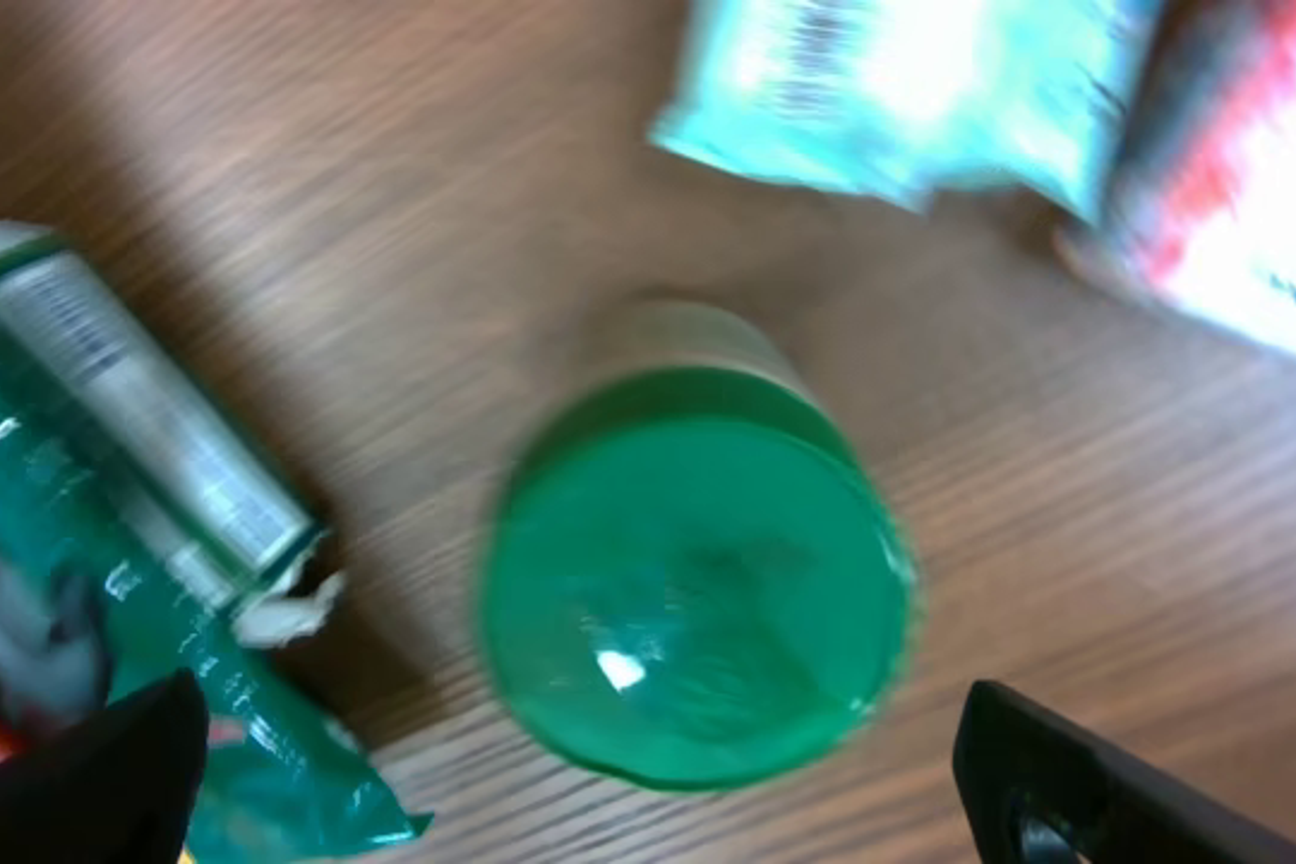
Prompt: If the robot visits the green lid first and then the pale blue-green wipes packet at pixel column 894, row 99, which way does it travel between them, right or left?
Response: Right

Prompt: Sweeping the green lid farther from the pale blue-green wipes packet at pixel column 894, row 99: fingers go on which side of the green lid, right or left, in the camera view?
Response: Right

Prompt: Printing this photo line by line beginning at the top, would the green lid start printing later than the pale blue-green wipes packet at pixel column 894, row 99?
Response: Yes

